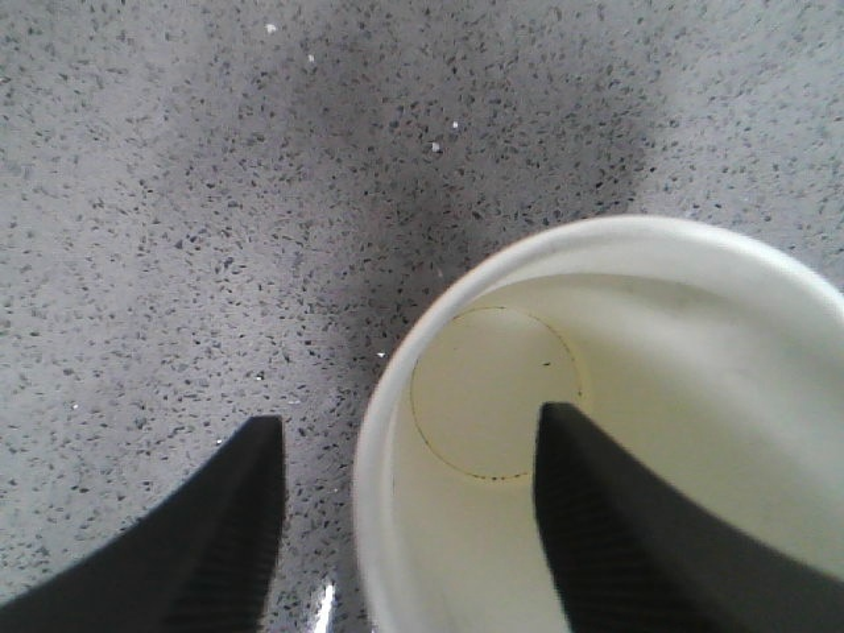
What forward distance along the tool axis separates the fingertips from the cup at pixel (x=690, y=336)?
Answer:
1.1 inches forward.
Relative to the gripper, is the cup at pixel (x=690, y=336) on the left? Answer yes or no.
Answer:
no
